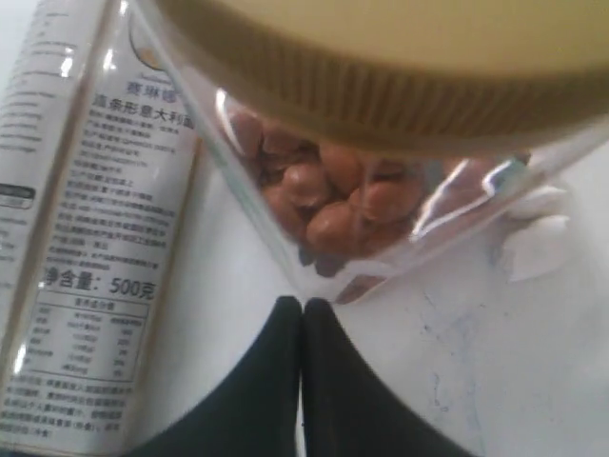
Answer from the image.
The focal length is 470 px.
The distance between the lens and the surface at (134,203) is 17 centimetres.
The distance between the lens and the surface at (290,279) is 18 centimetres.
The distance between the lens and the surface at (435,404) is 17 centimetres.
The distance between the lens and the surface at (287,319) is 10 centimetres.
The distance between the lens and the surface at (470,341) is 17 centimetres.
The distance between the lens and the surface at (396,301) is 18 centimetres.
